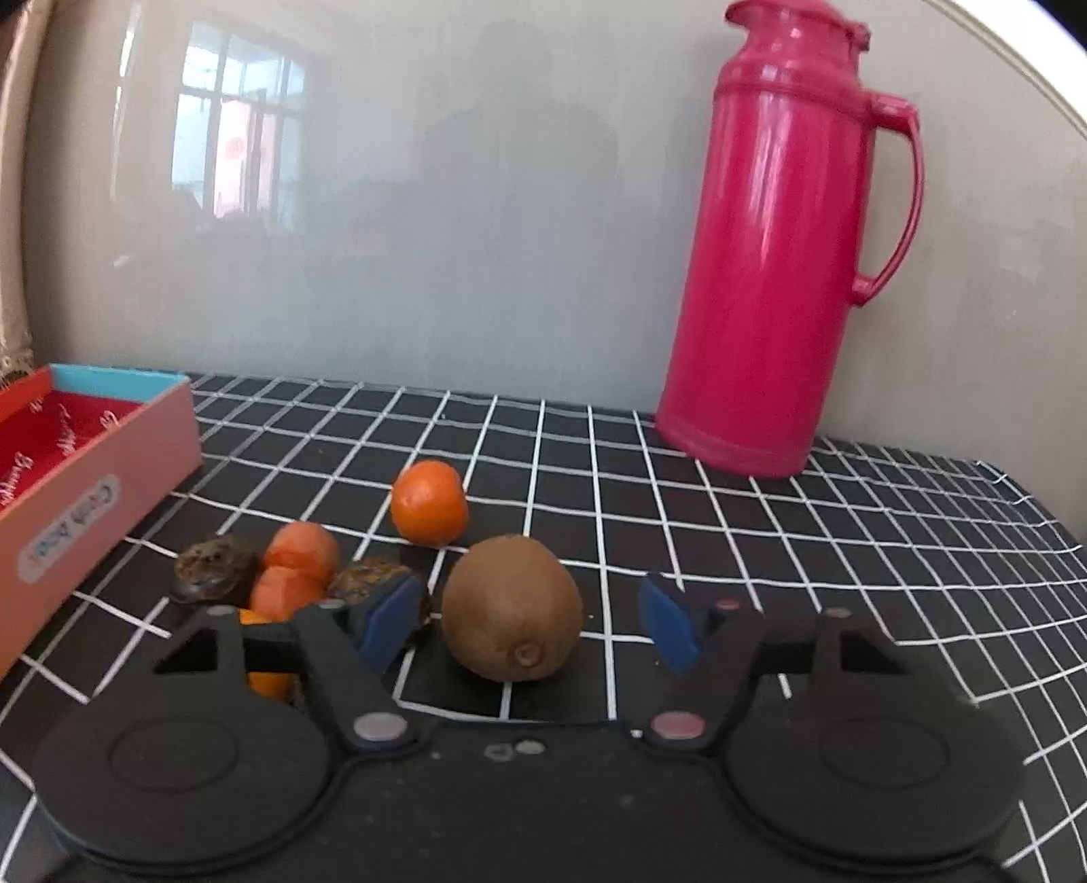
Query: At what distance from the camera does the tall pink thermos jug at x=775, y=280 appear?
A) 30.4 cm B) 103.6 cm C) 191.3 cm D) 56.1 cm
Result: A
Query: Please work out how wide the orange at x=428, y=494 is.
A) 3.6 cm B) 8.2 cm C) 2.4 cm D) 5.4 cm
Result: A
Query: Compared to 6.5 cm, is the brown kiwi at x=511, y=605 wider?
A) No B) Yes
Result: A
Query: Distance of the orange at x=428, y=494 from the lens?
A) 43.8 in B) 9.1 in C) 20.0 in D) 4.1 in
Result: B
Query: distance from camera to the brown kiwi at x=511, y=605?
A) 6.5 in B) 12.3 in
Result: A
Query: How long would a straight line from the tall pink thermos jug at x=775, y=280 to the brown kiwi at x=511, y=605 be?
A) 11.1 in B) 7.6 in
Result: A
